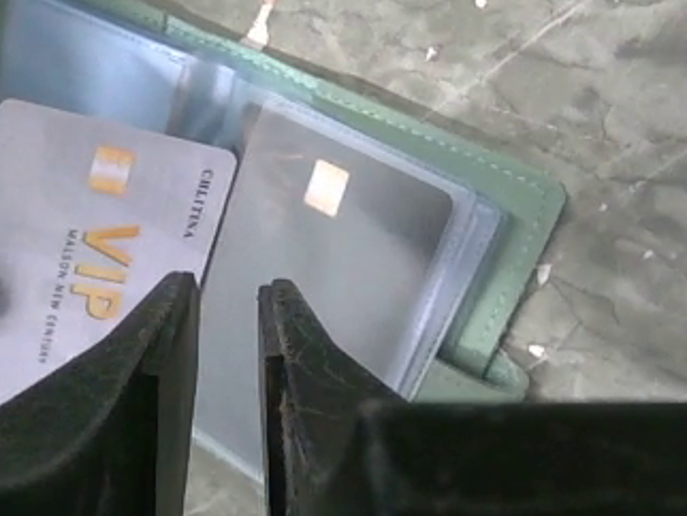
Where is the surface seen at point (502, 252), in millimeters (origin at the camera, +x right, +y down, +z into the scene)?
(33, -1, 181)

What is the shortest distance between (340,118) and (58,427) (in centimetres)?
12.0

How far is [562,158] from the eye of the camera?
0.175 m

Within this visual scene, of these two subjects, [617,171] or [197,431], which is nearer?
[617,171]

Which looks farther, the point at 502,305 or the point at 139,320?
the point at 502,305

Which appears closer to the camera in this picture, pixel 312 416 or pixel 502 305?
pixel 312 416

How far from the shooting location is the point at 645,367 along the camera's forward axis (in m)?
0.181

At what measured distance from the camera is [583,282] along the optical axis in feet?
0.594

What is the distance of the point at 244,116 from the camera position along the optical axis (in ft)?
0.624

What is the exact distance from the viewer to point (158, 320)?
0.118m

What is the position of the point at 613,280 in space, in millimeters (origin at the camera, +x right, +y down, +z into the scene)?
(55, 4, 179)

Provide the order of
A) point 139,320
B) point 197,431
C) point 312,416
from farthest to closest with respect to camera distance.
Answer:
point 197,431
point 139,320
point 312,416

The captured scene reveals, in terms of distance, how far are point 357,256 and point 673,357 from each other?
0.219 feet

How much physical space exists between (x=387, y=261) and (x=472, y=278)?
0.059 feet

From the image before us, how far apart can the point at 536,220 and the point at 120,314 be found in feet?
0.331

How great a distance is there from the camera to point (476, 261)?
175mm

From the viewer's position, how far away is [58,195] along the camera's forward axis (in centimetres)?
18.5

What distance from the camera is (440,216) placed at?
176 mm

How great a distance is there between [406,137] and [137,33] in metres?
0.071

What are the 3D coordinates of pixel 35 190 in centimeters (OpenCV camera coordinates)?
(-7.0, -1.5, 18.3)

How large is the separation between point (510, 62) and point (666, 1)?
3.1 centimetres

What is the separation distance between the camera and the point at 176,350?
0.118 meters

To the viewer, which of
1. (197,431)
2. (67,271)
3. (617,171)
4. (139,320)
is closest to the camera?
(139,320)
